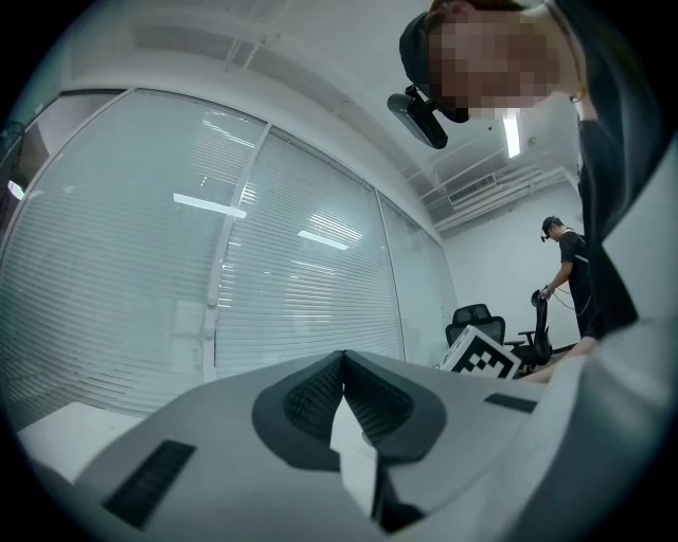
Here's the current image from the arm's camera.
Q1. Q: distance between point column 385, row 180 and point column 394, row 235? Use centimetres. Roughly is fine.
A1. About 80 centimetres.

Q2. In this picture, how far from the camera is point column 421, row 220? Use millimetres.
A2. That's 2123 millimetres.

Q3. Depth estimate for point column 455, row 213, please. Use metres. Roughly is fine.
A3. Approximately 2.39 metres.

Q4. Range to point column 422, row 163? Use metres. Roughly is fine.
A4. Around 2.00 metres.

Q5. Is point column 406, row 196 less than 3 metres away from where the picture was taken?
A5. Yes

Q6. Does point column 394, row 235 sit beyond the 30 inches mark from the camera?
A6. Yes

